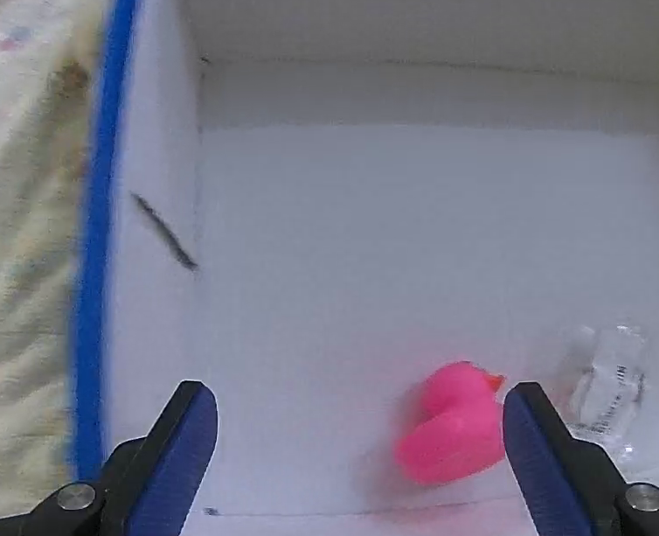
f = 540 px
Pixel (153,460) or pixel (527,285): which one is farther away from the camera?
pixel (527,285)

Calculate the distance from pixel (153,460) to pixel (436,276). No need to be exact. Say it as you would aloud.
seventeen centimetres

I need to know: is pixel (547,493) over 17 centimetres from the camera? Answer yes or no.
no

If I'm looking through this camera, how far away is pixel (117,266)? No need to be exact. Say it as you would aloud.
thirteen centimetres

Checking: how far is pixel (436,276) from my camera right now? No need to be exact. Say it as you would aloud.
twenty-four centimetres

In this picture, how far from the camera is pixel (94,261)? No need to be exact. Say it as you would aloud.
twelve centimetres

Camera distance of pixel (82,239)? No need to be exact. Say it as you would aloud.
twelve centimetres

